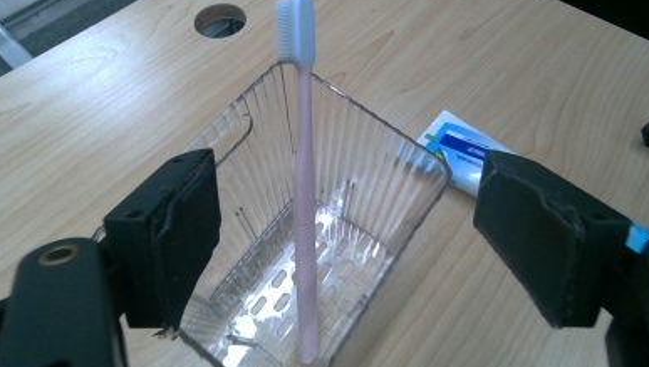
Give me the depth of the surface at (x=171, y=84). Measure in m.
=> About 0.306 m.
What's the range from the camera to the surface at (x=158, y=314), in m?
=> About 0.074 m.
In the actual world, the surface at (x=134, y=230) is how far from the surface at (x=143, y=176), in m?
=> About 0.219 m.
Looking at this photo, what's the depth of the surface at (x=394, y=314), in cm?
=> About 22.2 cm.
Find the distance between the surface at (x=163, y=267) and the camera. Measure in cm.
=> About 7.3 cm.
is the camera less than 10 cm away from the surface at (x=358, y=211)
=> No.
